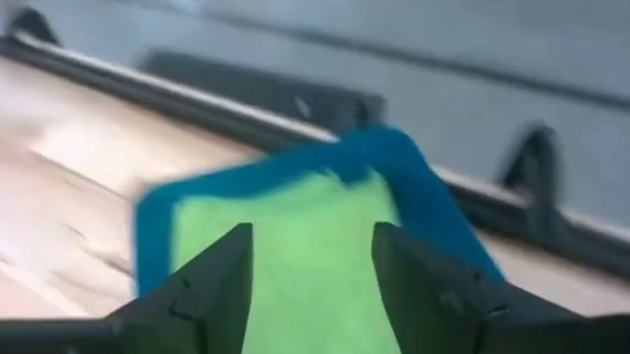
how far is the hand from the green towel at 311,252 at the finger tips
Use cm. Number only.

14.6

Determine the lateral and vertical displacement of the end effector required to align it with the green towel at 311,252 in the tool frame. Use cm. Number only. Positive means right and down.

[1.2, 8.3]

